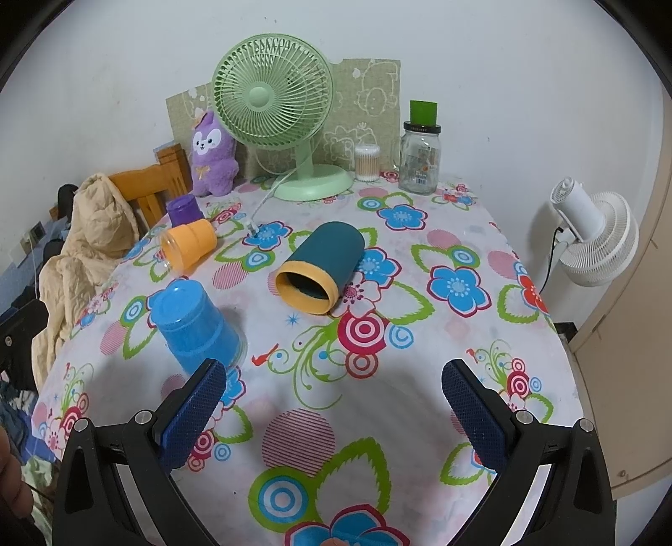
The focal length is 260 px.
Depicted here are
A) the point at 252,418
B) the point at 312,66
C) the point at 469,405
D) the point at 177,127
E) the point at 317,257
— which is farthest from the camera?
the point at 177,127

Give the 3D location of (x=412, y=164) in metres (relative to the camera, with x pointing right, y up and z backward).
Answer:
(0.147, 0.230, -0.430)

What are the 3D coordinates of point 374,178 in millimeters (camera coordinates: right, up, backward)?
(88, 238, -523)

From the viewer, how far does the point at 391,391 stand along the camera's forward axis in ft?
0.660

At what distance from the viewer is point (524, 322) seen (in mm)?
234

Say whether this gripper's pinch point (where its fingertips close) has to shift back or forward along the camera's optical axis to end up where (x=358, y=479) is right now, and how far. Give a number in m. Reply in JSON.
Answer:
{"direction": "forward", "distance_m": 0.021}

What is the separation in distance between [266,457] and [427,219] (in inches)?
15.57

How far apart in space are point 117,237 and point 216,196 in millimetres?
397

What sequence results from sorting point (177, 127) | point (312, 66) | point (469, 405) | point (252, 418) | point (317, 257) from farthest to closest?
point (177, 127), point (312, 66), point (317, 257), point (252, 418), point (469, 405)

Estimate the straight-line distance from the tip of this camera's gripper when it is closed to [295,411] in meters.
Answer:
0.098

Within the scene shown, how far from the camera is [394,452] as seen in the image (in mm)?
163

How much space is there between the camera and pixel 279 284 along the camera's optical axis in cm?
26.6

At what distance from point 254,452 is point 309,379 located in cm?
8.1

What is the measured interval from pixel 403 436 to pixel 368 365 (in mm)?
72

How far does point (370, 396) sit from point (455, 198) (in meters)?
0.425

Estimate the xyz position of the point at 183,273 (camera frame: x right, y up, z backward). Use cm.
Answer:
(-22.2, 2.1, -33.7)

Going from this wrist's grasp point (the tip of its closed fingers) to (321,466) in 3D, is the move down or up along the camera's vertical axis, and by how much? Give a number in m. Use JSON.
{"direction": "down", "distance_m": 0.097}

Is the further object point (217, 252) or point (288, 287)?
point (217, 252)

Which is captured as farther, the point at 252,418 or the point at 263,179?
the point at 263,179

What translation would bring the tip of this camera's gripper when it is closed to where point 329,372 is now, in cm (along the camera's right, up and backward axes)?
(-0.5, -3.8, -8.9)

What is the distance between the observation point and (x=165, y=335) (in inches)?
6.84

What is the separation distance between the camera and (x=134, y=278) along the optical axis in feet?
1.125

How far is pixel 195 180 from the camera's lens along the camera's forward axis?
520mm

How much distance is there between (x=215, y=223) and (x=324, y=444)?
16.56 inches

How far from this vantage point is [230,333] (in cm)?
22.4

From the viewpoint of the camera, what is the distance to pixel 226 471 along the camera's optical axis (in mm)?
154

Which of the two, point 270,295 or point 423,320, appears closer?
point 423,320
